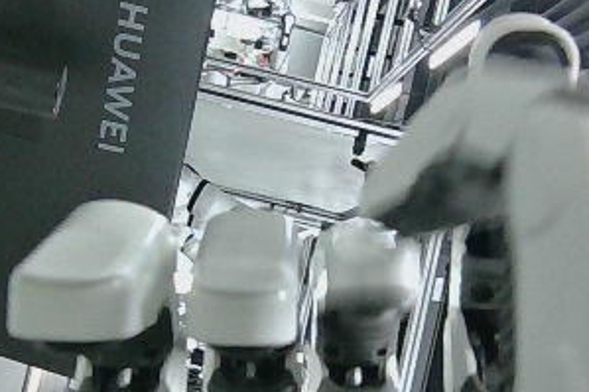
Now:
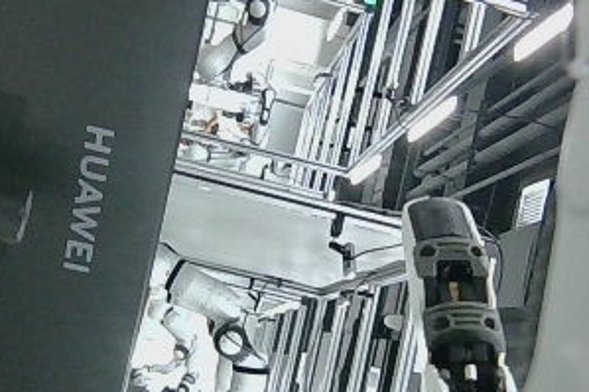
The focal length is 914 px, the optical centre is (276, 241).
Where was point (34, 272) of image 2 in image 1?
[68, 153]
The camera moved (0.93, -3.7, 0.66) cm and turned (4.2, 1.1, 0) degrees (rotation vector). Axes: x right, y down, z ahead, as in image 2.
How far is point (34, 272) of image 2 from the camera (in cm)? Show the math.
Same point in image 1: (68, 153)
Lens distortion: small
With the camera's turn undone = (68, 153) rotated by (-4.2, -1.1, 0) degrees = (50, 220)
Disparity in y = 220 - 272 = -52 px
Pixels from centre = 220 - 241 = -21 px
Depth = (focal length * move down - pixels from centre * move ahead) / disparity = (914 * (-3.7) - (-21) * 0.66) / (-52) = (-3381.8 - (-13.86)) / (-52) = -3367.94 / (-52) = 64.8 cm
